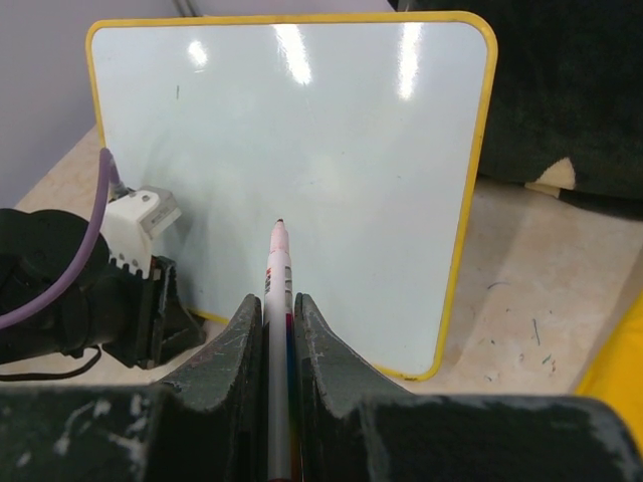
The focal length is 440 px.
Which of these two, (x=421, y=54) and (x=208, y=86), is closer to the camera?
(x=421, y=54)

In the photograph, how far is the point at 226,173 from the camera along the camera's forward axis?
371 mm

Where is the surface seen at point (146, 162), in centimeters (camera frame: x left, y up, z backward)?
(16.7, 7.5, -40.3)

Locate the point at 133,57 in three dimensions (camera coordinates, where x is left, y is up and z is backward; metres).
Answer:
(0.165, 0.160, -0.368)

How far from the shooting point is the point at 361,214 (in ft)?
1.10

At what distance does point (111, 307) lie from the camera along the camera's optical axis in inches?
13.02

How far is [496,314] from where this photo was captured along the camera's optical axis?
16.33 inches

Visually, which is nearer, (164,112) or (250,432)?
(250,432)

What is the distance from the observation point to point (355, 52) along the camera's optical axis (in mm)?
297

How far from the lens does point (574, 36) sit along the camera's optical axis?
0.34 m

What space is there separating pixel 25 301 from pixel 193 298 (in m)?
0.20

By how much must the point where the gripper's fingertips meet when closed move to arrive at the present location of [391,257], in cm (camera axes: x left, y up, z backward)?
(-6.6, 0.9, -18.9)

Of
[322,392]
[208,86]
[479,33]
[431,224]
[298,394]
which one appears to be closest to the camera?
[322,392]

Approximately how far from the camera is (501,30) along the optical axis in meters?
0.36

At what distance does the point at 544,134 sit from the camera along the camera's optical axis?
381mm

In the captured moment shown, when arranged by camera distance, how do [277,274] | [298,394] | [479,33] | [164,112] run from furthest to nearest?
[164,112] > [479,33] > [277,274] > [298,394]

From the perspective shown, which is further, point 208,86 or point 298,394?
point 208,86

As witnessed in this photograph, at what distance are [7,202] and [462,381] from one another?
0.75 meters

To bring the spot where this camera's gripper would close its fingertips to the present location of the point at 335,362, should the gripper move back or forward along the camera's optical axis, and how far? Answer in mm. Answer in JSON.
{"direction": "back", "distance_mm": 59}

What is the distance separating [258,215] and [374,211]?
103 millimetres

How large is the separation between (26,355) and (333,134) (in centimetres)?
27.0

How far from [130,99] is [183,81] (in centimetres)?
6.5

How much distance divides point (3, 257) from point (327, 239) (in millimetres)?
221

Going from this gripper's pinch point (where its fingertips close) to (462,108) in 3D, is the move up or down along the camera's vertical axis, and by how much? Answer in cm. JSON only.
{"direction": "up", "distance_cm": 10.6}

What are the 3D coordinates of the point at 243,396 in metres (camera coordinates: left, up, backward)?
(0.014, -0.028, -0.077)

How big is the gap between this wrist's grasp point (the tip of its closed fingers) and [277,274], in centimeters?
1.4

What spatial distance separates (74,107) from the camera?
74.0 cm
